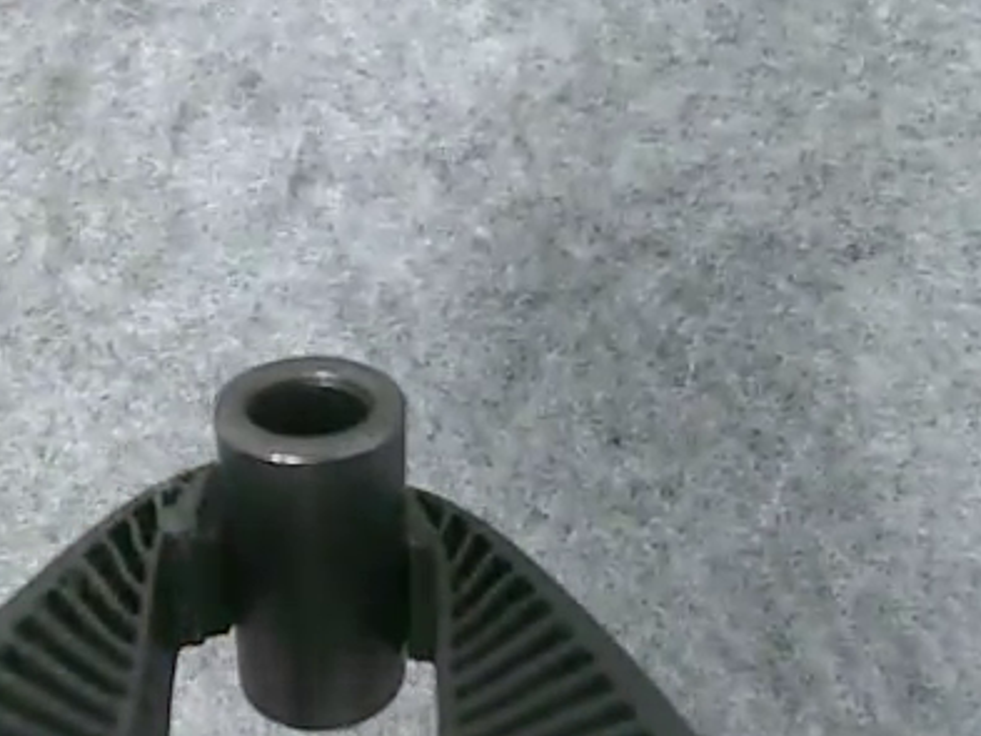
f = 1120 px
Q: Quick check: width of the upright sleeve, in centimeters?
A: 2.0 cm.
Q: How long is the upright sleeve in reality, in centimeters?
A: 4.2 cm.
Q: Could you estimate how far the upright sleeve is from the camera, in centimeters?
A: 12.0 cm.
